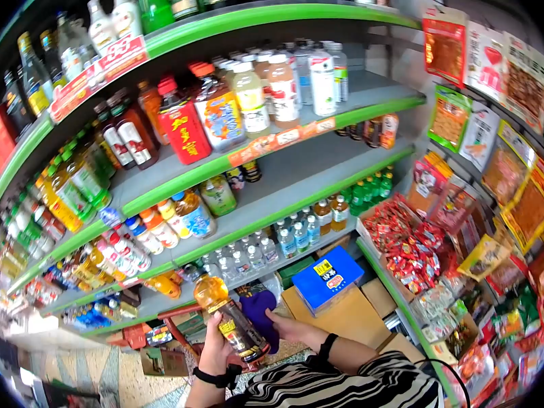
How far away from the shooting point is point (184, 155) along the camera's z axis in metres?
0.467

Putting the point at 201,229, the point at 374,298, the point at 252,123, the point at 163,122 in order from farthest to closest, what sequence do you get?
the point at 374,298
the point at 201,229
the point at 252,123
the point at 163,122

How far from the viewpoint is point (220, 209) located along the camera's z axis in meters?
0.704

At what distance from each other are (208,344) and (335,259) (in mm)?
698

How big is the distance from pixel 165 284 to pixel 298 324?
65.9 cm

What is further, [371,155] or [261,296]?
[371,155]

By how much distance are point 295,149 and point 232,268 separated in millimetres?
573

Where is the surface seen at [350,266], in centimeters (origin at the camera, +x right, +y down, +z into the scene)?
(35.2, 27.9, 86.2)

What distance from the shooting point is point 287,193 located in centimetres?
78.0

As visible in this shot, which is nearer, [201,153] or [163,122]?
[163,122]

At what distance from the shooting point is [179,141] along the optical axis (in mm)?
438

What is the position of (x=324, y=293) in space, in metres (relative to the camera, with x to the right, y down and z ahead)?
(0.226, 0.383, 0.823)

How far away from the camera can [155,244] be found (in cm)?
65.2

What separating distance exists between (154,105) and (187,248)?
49.4cm

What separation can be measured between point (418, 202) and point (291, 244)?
606mm

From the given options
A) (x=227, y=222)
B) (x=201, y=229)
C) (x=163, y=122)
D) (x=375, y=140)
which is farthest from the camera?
(x=375, y=140)

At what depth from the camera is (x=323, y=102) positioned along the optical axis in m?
0.512

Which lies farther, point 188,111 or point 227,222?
point 227,222

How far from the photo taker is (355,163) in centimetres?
81.2

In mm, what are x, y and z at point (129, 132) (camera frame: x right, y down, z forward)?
(-372, -189, 433)

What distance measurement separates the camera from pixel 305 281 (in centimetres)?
88.7

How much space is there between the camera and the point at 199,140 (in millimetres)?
459

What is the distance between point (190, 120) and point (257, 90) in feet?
0.536
